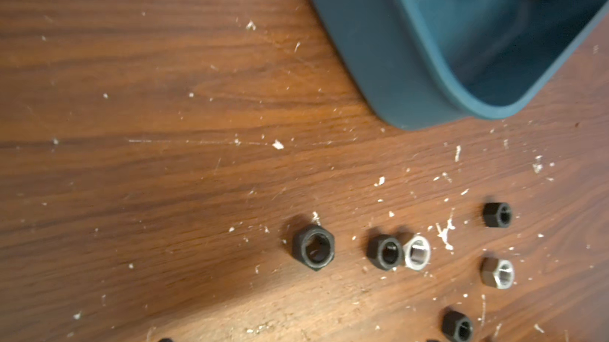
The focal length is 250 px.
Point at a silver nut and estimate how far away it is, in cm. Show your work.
Location: (497, 269)
Edges: (481, 270), (514, 276)
Apparent size = sqrt((514 - 481)**2 + (276 - 270)**2) = 34 px
Physical size ~ 2.9 cm
Depth = focal length * physical size / apparent size = 250 * 2.9 / 34 = 21.3 cm
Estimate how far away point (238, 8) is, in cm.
14.5
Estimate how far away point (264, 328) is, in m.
0.149
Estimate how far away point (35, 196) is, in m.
0.112
